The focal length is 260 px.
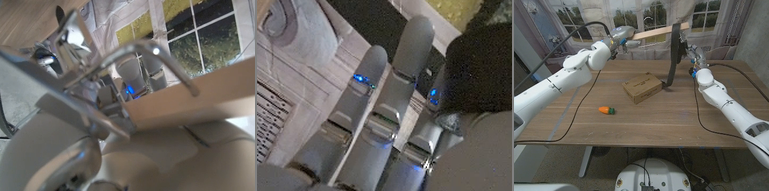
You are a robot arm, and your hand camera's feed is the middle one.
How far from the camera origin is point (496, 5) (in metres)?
0.367

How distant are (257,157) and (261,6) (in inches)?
8.27

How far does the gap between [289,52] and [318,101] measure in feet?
0.250

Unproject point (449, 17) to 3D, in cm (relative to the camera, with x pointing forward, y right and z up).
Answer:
(38.1, 9.3, 9.9)

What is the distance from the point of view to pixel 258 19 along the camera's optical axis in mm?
378

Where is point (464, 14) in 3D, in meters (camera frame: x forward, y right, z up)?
(0.378, 0.113, 0.101)

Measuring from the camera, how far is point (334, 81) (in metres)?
0.412

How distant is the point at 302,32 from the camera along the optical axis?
16.01 inches

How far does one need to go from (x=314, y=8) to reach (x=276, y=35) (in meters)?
0.067

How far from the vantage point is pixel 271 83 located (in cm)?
41.0

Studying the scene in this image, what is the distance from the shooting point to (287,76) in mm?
409

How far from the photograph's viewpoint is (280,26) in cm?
40.6

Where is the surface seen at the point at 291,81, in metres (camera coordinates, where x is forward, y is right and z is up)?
(0.410, -0.139, 0.015)

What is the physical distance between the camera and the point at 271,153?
421 millimetres

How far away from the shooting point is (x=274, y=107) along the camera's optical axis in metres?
0.413
